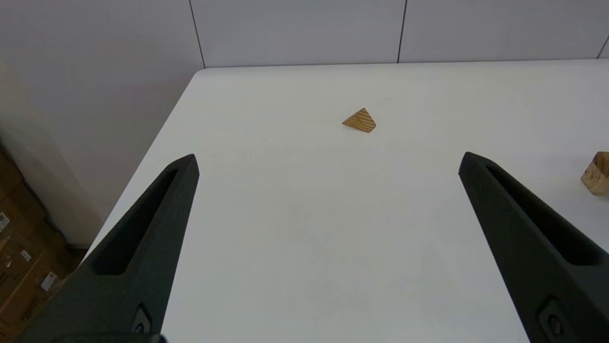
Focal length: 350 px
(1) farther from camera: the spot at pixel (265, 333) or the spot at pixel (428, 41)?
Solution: The spot at pixel (428, 41).
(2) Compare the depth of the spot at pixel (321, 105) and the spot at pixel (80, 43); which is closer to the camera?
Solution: The spot at pixel (321, 105).
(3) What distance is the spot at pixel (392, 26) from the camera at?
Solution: 67.6 cm.
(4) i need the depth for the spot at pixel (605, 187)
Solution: 39.4 cm.
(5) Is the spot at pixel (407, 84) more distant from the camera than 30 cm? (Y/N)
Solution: Y.
